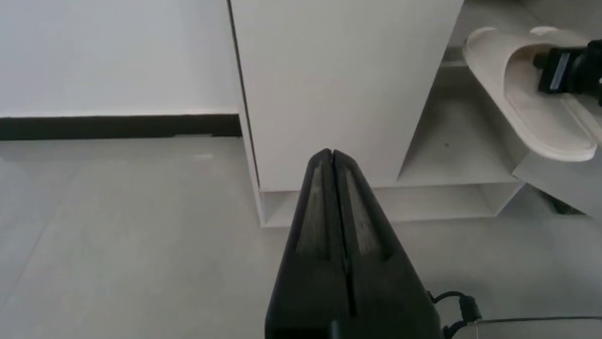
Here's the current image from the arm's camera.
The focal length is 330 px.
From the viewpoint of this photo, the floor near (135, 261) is 17 inches away.
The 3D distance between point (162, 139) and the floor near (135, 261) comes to 8 inches.
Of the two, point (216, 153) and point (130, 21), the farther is point (216, 153).
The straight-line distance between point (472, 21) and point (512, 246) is 13 inches.
